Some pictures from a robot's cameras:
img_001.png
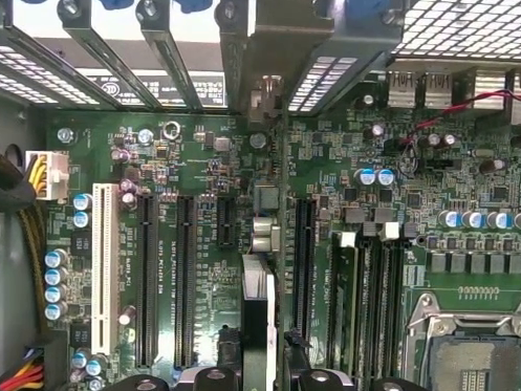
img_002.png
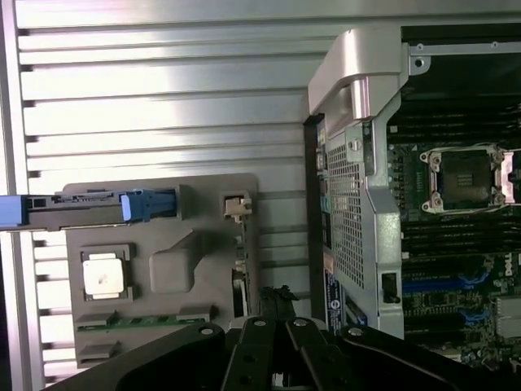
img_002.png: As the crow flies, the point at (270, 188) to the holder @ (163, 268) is 7.0 inches.
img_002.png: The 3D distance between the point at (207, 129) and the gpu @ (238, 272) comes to 6.6 inches.
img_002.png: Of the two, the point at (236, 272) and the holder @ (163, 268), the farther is the point at (236, 272).
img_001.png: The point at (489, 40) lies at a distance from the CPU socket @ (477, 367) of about 6.5 inches.
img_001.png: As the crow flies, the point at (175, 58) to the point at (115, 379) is 6.6 inches.
